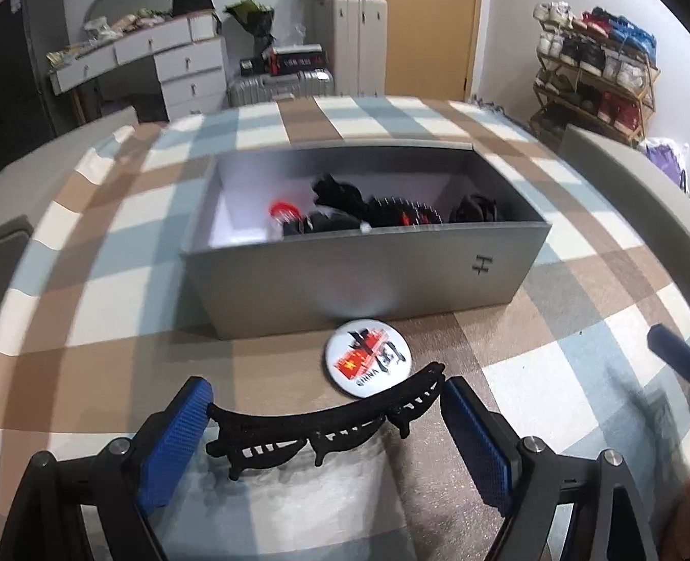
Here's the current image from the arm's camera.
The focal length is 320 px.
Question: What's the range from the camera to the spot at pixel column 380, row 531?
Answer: 100 mm

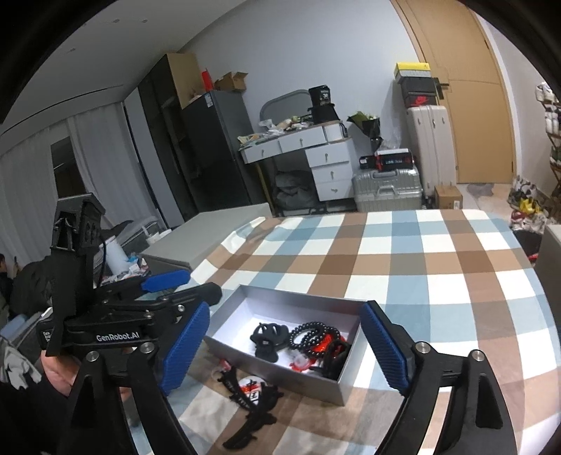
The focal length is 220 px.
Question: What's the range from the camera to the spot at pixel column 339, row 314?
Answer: 236 mm

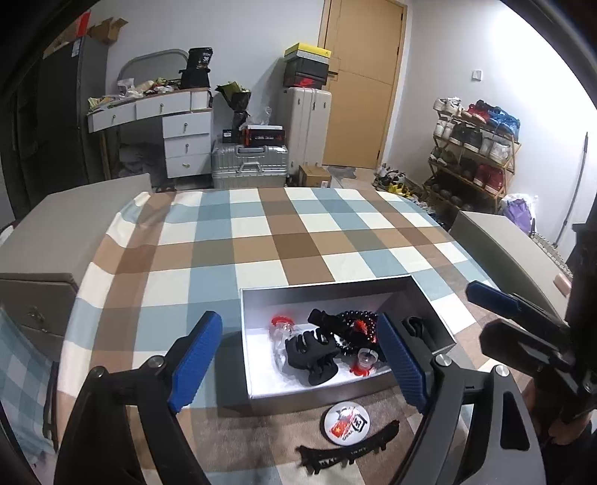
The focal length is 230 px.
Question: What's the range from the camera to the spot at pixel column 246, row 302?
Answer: 201 mm

